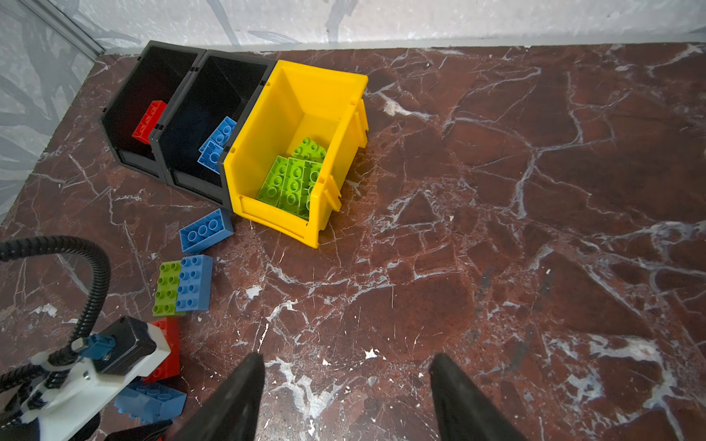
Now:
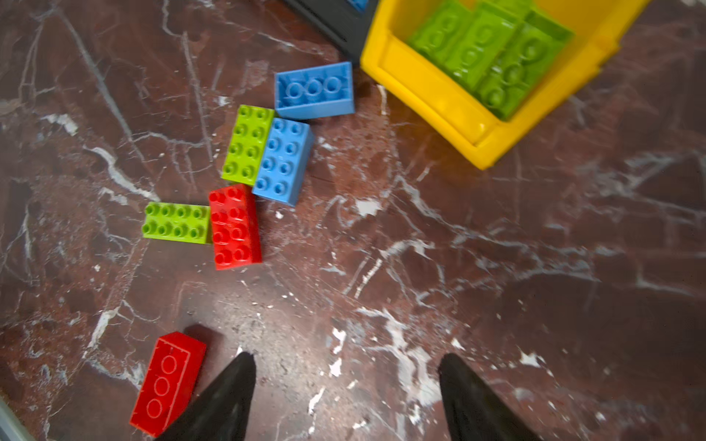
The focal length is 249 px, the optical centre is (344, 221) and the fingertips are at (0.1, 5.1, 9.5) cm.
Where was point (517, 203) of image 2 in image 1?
[338, 254]
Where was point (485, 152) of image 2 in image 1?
[309, 239]
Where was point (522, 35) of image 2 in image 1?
[309, 169]
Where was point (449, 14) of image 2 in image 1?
[281, 165]
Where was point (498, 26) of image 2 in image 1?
[302, 166]
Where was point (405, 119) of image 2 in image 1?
[265, 227]
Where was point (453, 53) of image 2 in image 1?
[286, 186]
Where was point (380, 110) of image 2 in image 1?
[249, 227]
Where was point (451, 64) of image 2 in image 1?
[284, 191]
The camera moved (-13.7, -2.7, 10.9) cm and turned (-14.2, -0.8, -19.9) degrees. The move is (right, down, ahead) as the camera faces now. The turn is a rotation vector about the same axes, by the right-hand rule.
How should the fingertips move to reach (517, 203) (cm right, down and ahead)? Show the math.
Match in image 1: (338, 254)
Lens distortion: small
With the camera's turn undone = (338, 254) rotated by (14.2, 0.8, 19.9) degrees = (341, 190)
Parallax in x = 341 − 517 = -176 px
Pixels from centre = 341 − 344 = -3 px
Depth = (focal length × move right − pixels from centre × move ahead) / parallax = (249 × (-13.7) − (-3) × 10.9) / (-176) = (-3411.3 − (-32.7)) / (-176) = -3378.6 / (-176) = 19.2 cm
Right of the camera = (x − centre x) × depth / focal length = (517 − 344) × 19.2 / 249 = 13.3 cm
Down from the camera = (y − centre y) × depth / focal length = (203 − 221) × 19.2 / 249 = -1.4 cm
From the fingertips = (right, down, depth) − fingertips = (13.3, -1.4, 19.2) − (0.1, 5.1, 9.5) = (13.2, -6.5, 9.7) cm
Would the fingertips close on that exact spot? no
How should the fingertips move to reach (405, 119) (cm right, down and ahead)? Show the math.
Match in image 1: (265, 227)
Lens distortion: small
With the camera's turn undone = (265, 227) rotated by (14.2, 0.8, 19.9) degrees = (279, 138)
Parallax in x = 279 − 405 = -126 px
Pixels from centre = 279 − 344 = -65 px
Depth = (focal length × move right − pixels from centre × move ahead) / parallax = (249 × (-13.7) − (-65) × 10.9) / (-126) = (-3411.3 − (-708.5)) / (-126) = -2702.8 / (-126) = 21.5 cm
Right of the camera ≈ 5.3 cm
Down from the camera ≈ -8.2 cm
From the fingertips = (right, down, depth) − fingertips = (5.3, -8.2, 21.5) − (0.1, 5.1, 9.5) = (5.2, -13.3, 12.0) cm
Would the fingertips close on that exact spot? no
